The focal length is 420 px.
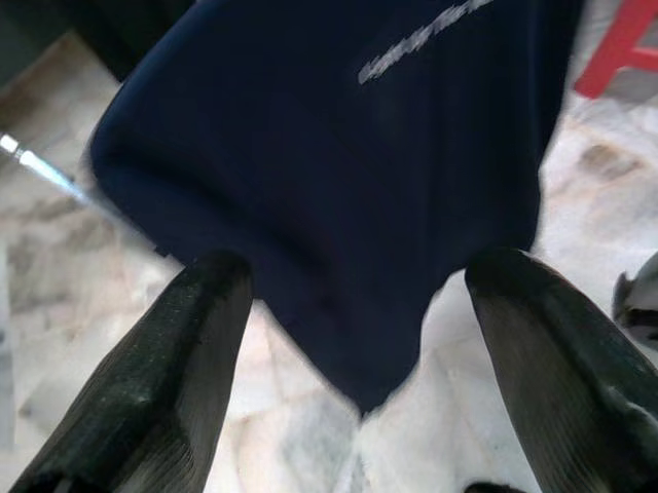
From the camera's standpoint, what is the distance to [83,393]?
5.8 cm

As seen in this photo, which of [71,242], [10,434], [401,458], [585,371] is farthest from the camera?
[71,242]

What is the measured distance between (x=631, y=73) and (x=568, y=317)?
1.203 meters

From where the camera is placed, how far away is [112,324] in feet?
3.080

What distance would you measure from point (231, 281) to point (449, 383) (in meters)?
0.755

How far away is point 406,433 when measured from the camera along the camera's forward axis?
28.87 inches

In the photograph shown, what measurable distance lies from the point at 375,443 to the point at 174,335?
0.763m

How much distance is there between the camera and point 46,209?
1.145 m

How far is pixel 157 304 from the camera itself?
0.237 ft

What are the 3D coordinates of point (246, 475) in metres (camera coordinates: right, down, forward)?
(-0.159, 0.427, 0.758)

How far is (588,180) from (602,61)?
270 millimetres

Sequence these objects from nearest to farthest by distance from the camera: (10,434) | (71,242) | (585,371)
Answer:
(585,371) → (10,434) → (71,242)

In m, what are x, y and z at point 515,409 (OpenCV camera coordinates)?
(0.036, 0.032, 0.080)

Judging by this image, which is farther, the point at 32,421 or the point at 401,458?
the point at 32,421

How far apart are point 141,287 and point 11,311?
350mm

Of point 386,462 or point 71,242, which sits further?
point 71,242

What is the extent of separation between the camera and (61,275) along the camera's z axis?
3.375ft

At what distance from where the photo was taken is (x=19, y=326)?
98.7 cm

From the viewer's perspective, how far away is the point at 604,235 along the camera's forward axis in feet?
2.734

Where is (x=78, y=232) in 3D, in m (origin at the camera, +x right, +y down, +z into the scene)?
(-0.666, -0.029, 1.081)

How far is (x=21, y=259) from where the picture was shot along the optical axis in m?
1.080

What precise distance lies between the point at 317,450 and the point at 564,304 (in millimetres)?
778

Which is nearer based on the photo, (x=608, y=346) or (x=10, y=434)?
(x=608, y=346)
